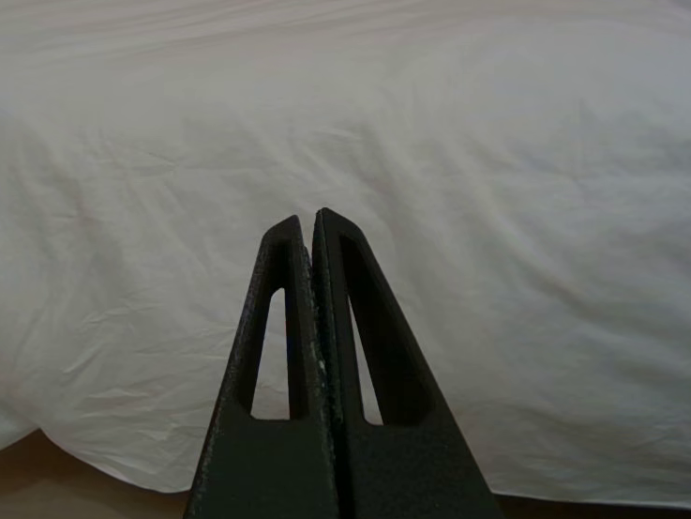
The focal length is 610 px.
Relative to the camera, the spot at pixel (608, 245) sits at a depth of 56.3 centimetres.
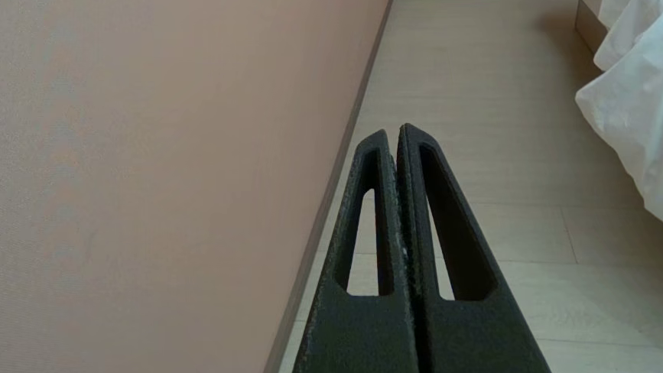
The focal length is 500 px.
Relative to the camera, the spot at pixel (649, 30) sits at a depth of 69.5 centimetres.
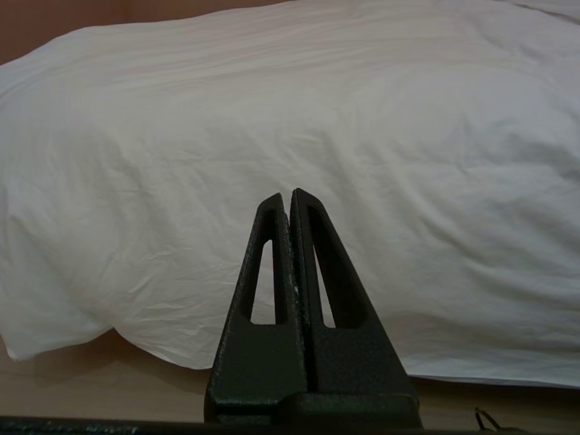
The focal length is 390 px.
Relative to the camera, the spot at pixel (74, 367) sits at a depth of 87.6 centimetres.
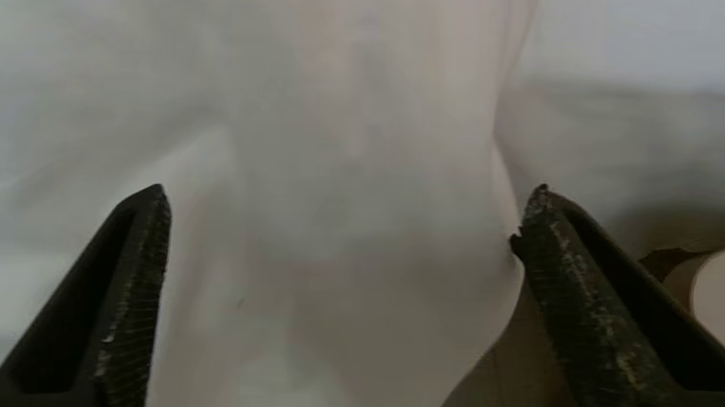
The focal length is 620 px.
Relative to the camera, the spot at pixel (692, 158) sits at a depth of 22.7 centimetres.
